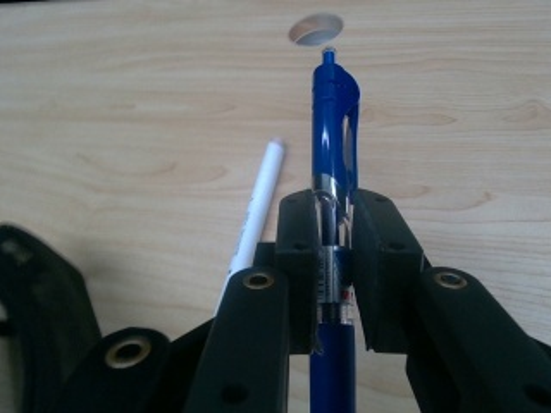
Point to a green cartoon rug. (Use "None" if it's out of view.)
None
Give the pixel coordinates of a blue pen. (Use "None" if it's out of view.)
(334, 129)
